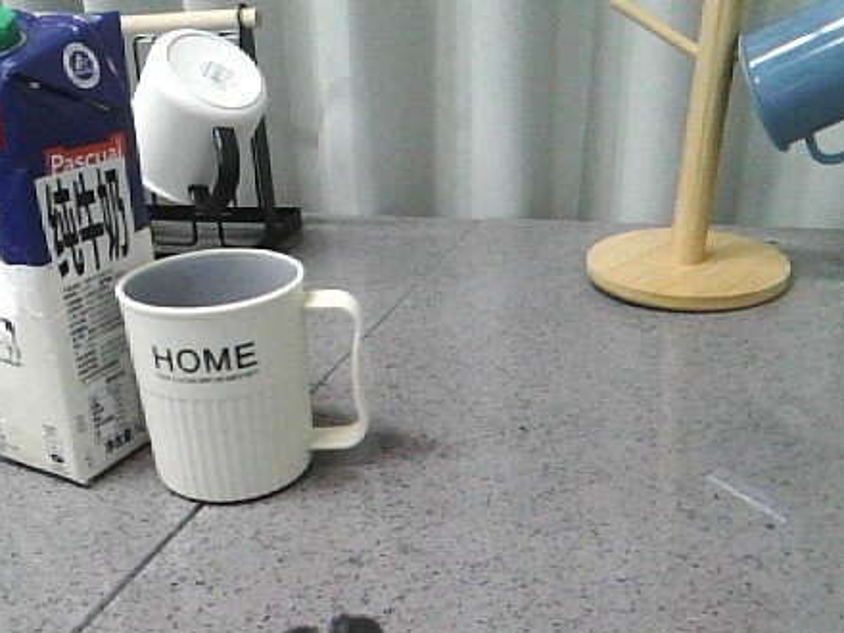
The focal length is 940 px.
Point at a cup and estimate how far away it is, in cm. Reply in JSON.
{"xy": [215, 327], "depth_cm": 38.7}
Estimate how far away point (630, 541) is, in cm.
38.7
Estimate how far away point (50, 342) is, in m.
0.414
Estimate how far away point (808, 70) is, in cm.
52.4
